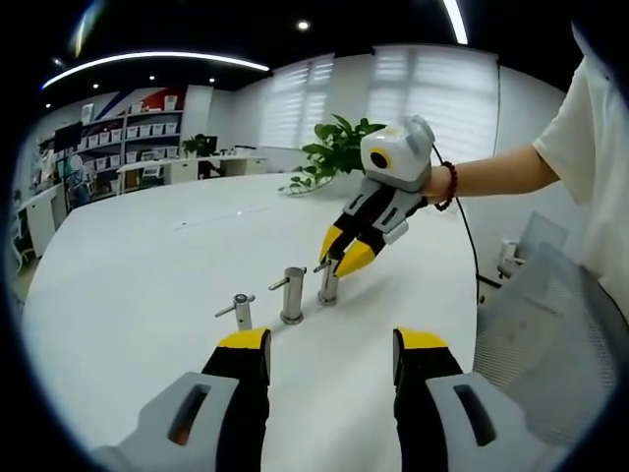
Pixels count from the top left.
- nearest to cam (the spot at pixel (343, 241)|the spot at pixel (320, 92)): the spot at pixel (343, 241)
- depth at the spot at pixel (386, 149): 196 mm
- range to the spot at pixel (262, 97): 3594 mm
- camera-to-spot at pixel (336, 259) distance: 233 mm
- depth to the spot at pixel (342, 127): 803 mm
